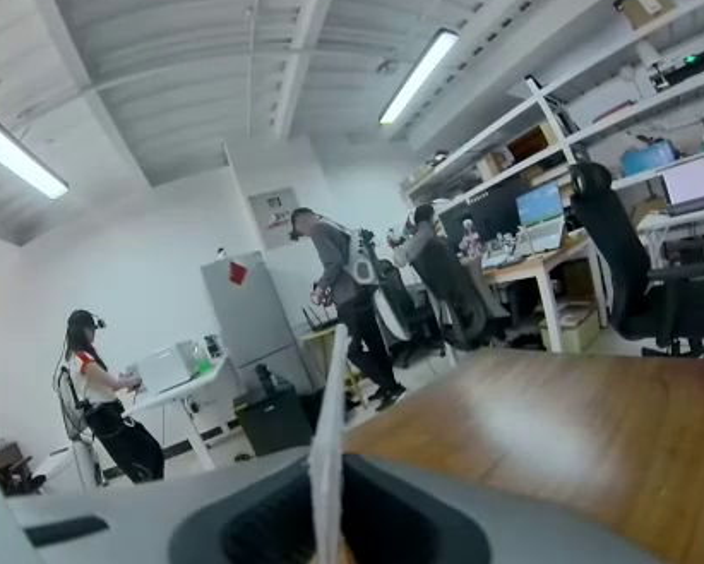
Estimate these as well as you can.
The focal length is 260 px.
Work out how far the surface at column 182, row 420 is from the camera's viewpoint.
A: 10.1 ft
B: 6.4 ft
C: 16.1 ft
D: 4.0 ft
D: 4.0 ft
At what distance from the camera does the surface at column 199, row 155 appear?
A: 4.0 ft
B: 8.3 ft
B: 8.3 ft
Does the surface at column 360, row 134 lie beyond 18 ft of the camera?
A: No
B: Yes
A: No
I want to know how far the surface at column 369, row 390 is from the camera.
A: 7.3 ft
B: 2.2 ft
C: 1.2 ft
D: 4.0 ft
A: 7.3 ft
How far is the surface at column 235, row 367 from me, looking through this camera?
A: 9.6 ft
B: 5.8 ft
B: 5.8 ft
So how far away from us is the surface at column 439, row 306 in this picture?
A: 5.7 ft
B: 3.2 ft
A: 5.7 ft
